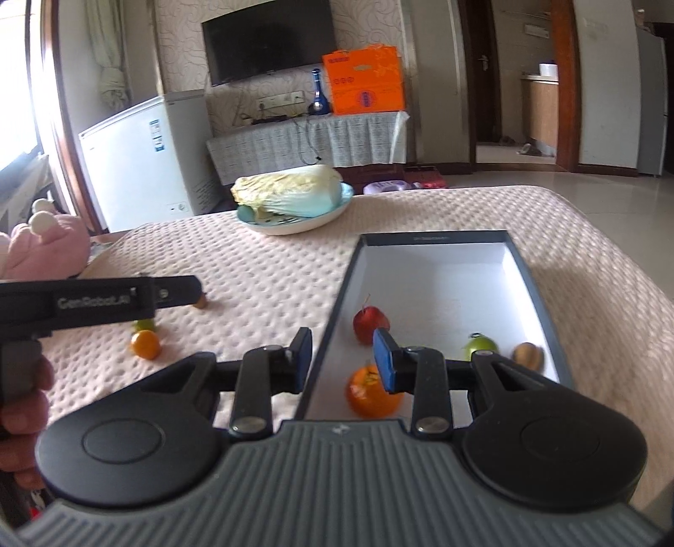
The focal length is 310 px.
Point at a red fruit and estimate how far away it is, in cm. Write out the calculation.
Position in the image: (370, 318)
Endpoints: (356, 336), (382, 312)
Span in pixels = sqrt((382 - 356)^2 + (336 - 312)^2) = 35 px
Physical span: about 3.0 cm
Distance from the camera = focal length * physical span / span in pixels = 310 * 3.0 / 35 = 26.6 cm
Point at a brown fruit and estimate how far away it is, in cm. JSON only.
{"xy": [527, 354], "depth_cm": 19.2}
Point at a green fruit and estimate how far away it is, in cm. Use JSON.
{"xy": [478, 341], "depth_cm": 21.1}
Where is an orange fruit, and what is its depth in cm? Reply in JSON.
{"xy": [146, 344], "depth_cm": 26.4}
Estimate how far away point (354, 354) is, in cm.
25.2
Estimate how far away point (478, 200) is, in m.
0.503
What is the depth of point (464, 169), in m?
2.051
